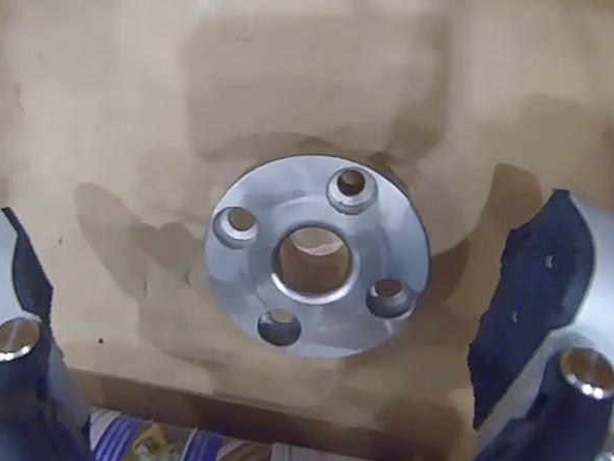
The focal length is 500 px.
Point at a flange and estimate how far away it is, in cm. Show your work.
Pixel: (317, 250)
Edges: (205, 256), (428, 256)
Apparent span = 428 - 205 = 223 px
Physical span ≈ 5.4 cm
Distance = focal length · physical span / apparent span = 500 · 5.4 / 223 = 12.1 cm
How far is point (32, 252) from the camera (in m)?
0.103
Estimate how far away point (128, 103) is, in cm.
13.6
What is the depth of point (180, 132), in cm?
13.7
